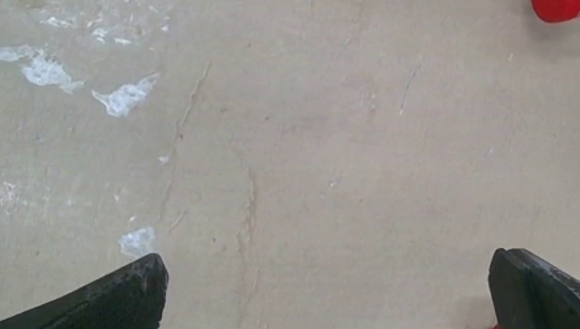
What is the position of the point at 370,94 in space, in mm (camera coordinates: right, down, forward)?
(44, -37, 299)

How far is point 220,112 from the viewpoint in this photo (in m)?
0.288

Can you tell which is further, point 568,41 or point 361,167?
point 568,41

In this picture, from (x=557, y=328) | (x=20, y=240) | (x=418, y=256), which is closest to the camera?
(x=557, y=328)

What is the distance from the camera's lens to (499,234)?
0.993 ft

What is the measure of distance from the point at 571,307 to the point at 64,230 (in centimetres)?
23.4

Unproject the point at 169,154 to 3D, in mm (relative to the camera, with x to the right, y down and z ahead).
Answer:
(-57, -5, 282)

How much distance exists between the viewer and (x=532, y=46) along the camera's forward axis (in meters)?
0.316

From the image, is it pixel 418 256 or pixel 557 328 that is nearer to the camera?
pixel 557 328

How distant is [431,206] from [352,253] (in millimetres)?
51

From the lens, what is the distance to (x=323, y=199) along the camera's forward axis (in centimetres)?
29.1

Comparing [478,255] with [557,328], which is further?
[478,255]

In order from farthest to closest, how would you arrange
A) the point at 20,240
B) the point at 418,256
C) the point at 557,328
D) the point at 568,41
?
1. the point at 568,41
2. the point at 418,256
3. the point at 20,240
4. the point at 557,328

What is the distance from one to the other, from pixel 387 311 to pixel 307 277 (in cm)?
4.6

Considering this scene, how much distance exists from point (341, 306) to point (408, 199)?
2.60 inches

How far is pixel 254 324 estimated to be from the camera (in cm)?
28.0

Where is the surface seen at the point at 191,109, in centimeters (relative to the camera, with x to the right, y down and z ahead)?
(-4.7, -2.7, 28.6)

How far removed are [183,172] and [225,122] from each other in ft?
0.106

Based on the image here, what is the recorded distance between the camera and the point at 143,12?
28.7 cm

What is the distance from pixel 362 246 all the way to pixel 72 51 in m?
0.169

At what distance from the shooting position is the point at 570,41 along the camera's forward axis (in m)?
0.320

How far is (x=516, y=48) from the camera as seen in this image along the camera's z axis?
31.5cm

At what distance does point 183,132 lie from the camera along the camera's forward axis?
0.284m
